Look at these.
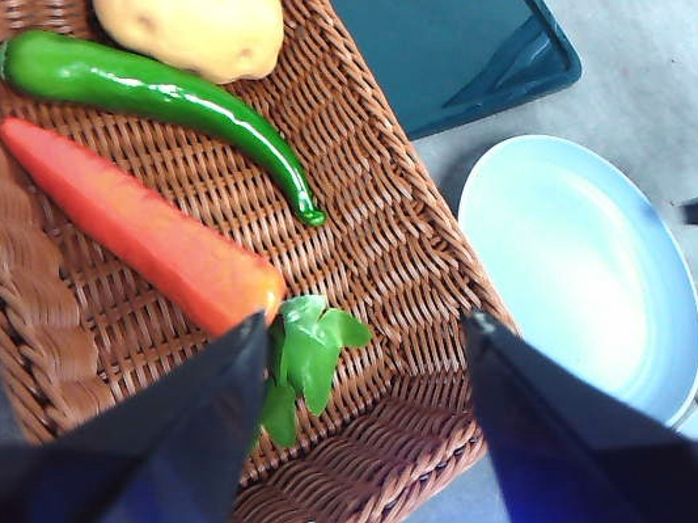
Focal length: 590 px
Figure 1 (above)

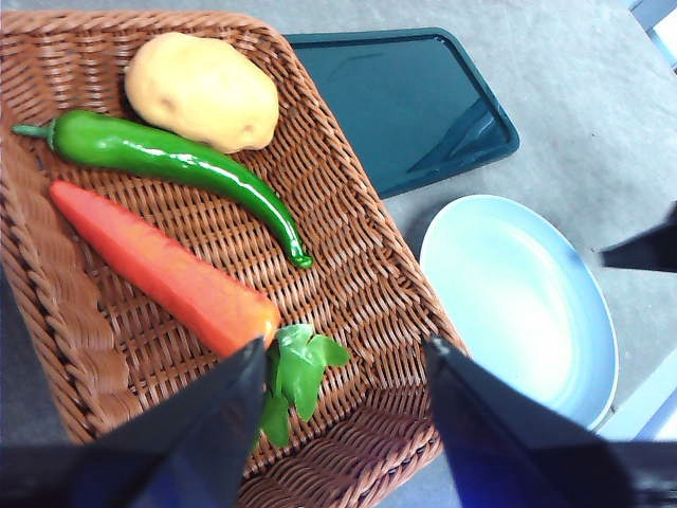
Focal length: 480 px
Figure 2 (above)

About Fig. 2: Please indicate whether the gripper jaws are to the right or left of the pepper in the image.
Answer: right
